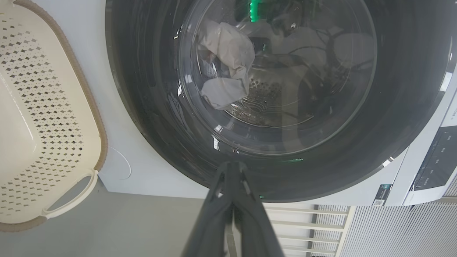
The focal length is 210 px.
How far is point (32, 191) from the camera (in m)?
0.323
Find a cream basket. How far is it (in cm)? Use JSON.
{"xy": [33, 137], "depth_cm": 38.4}
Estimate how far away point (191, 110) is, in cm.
36.0
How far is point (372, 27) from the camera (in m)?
0.261
